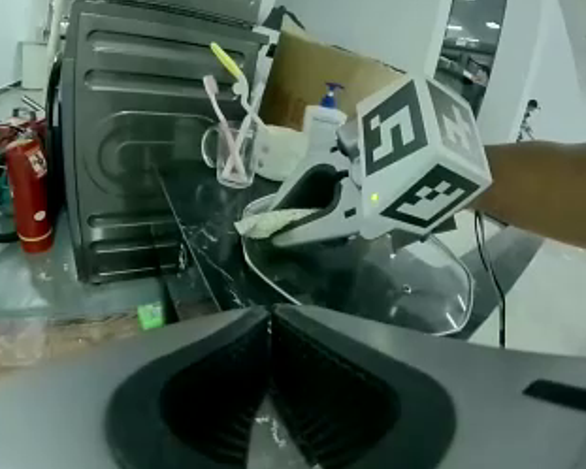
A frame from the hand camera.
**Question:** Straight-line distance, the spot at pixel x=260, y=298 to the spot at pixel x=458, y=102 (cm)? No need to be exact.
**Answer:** approximately 23 cm

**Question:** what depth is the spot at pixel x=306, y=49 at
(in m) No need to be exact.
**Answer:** approximately 0.82 m

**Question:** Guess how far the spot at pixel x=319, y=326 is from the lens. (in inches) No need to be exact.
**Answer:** approximately 4 in

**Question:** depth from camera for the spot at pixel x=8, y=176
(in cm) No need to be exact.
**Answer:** approximately 69 cm

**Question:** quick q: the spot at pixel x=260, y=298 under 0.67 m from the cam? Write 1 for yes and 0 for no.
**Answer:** 1

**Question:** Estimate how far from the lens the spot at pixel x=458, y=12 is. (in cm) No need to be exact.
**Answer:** approximately 394 cm

